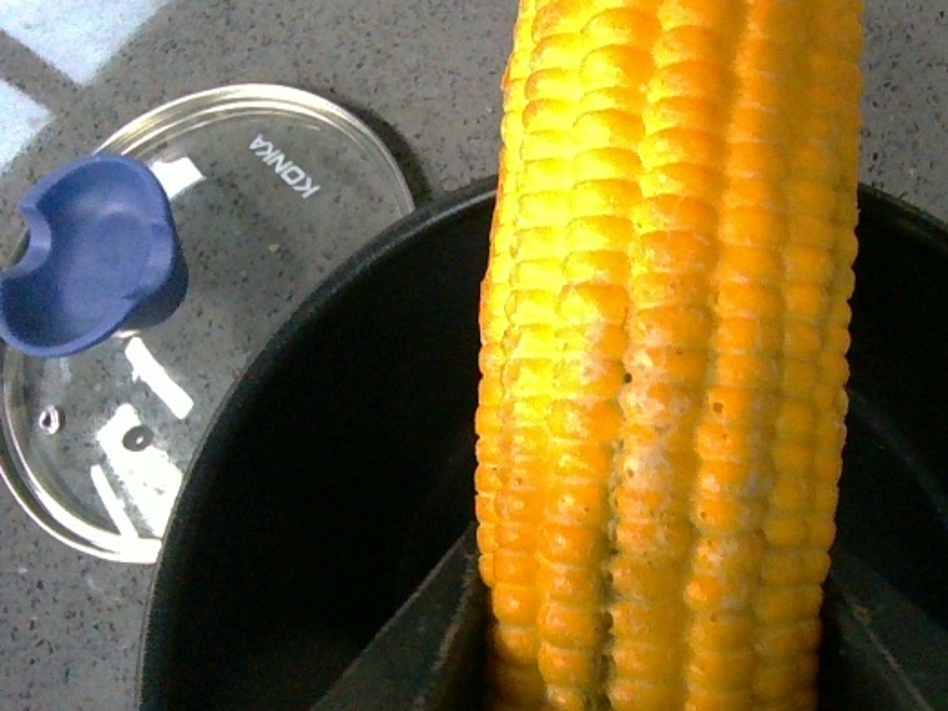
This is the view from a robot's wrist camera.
(1) At what distance from the camera does the blue knob appear?
Solution: 7.8 inches.
(2) Looking at the image, how far left or right of the fingertips is the blue knob?
Solution: 5.6 inches to the left.
